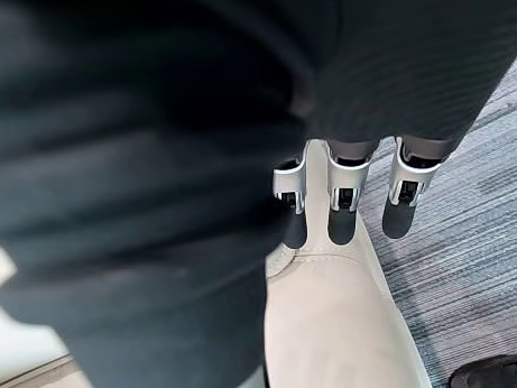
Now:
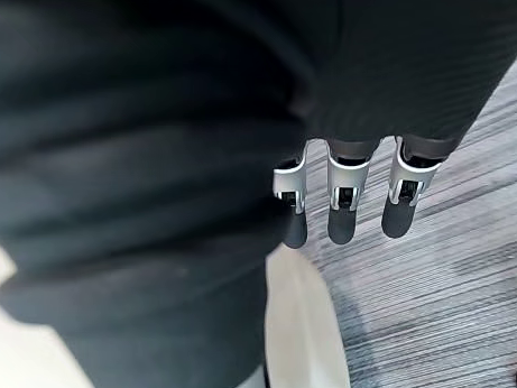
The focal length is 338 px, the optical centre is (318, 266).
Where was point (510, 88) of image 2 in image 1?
hidden
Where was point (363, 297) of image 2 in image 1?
hidden
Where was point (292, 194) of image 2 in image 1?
on the gripper
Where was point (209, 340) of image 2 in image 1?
on the gripper
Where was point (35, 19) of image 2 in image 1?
on the gripper
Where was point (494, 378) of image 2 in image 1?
out of view
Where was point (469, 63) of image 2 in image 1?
on the gripper
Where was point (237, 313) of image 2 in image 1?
on the gripper
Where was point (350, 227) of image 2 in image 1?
on the gripper
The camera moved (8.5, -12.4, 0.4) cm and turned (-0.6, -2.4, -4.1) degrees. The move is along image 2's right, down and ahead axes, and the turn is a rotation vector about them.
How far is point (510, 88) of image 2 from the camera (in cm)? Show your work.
Match in image 1: hidden, so can't triangulate
Depth ~ 60.6 cm
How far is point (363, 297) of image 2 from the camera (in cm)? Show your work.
Match in image 1: hidden, so can't triangulate
Depth ~ 62.5 cm
